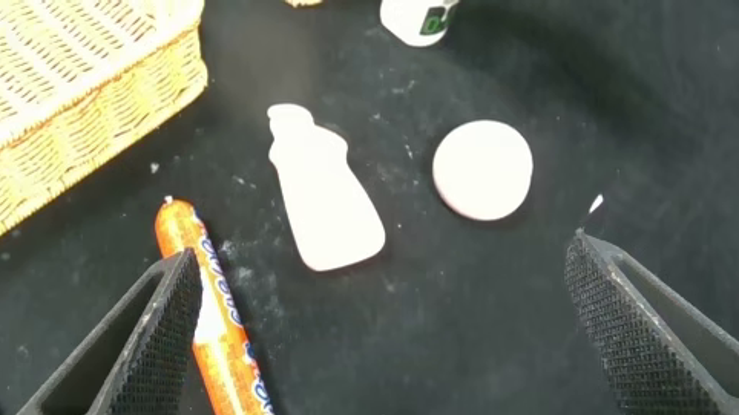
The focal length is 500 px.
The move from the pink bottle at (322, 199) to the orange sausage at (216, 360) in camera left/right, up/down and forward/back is 5.4 cm to the left, 9.2 cm down and 4.5 cm back.
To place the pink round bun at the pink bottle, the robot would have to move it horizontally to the left in the image.
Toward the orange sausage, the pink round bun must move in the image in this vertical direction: down.
